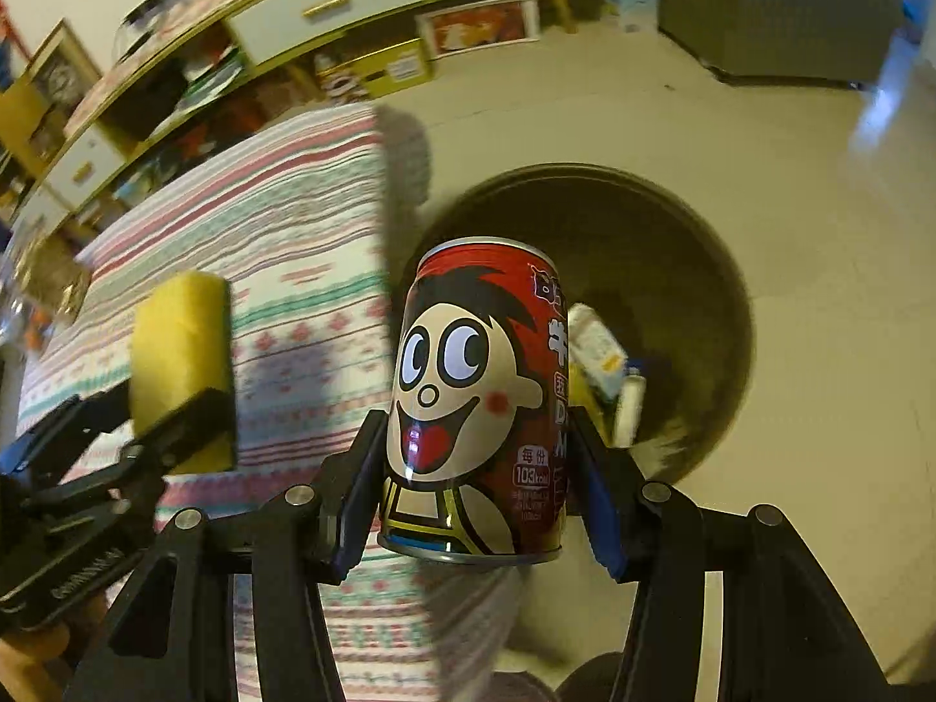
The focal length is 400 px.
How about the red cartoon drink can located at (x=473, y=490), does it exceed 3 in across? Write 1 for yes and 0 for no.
0
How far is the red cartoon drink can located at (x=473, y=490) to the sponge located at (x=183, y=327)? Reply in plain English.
roughly 5.2 in
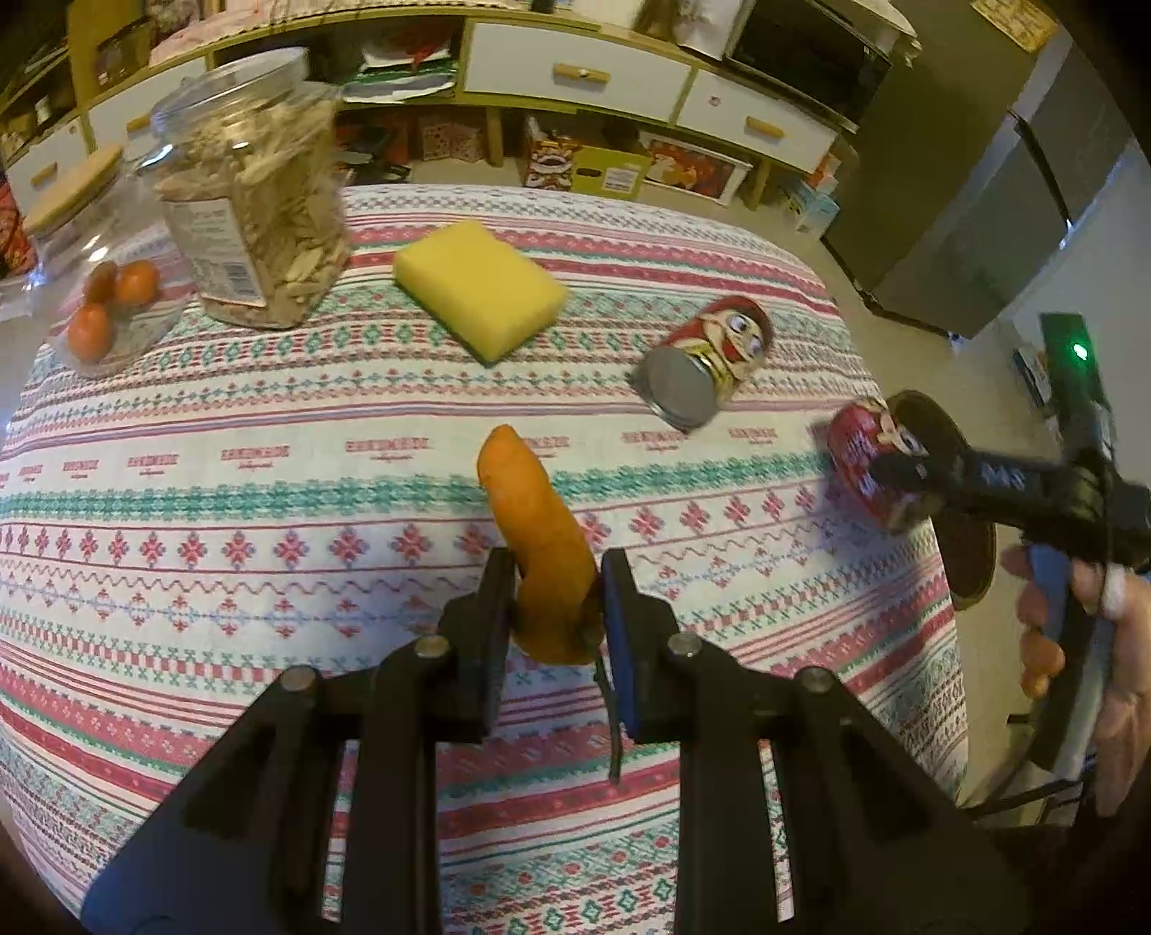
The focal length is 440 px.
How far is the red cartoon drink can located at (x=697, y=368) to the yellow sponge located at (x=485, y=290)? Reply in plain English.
roughly 4.5 in
